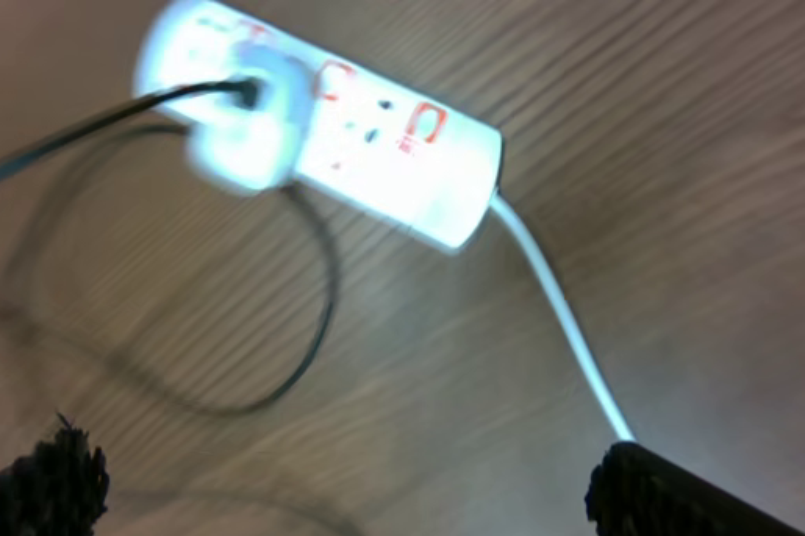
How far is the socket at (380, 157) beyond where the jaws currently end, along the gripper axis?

~202 mm

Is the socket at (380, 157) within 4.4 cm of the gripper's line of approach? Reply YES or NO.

YES

